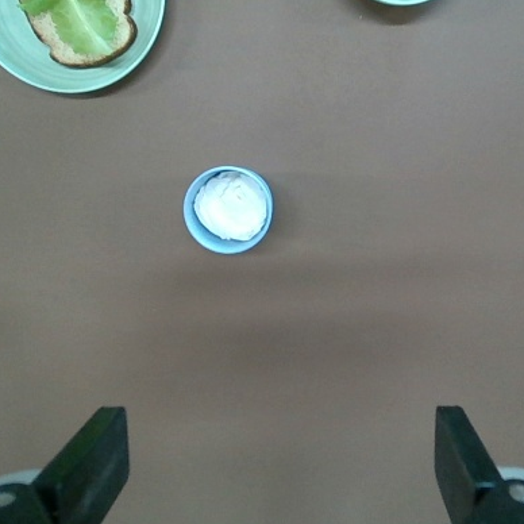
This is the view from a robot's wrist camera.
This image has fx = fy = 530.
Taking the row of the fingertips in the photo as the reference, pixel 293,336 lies above it.
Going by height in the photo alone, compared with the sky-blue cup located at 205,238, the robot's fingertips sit lower.
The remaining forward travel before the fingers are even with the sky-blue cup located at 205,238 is 35.8 cm.
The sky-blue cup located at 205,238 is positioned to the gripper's left.
